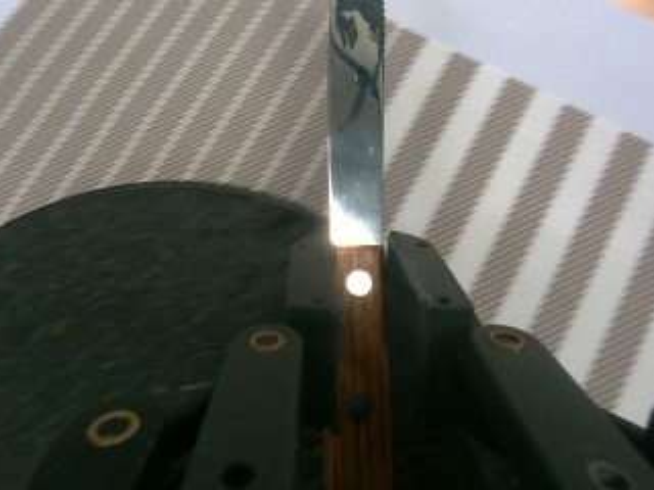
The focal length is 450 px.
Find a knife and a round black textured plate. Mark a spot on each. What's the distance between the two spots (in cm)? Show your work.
Knife: pixel (358, 437), depth ≈ 8.8 cm
Round black textured plate: pixel (84, 311), depth ≈ 13.7 cm
Offset across the image ≈ 8.2 cm
Depth offset = 13.7 − 8.8 = 4.9 cm
Straight-line distance = √(offset across the image² + depth offset²) = √(8.2² + 4.9²) = 9.6 cm
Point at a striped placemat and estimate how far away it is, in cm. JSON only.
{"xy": [587, 229], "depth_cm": 15.3}
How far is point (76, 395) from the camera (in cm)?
13.5
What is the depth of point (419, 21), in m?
0.173
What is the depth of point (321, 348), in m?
0.076
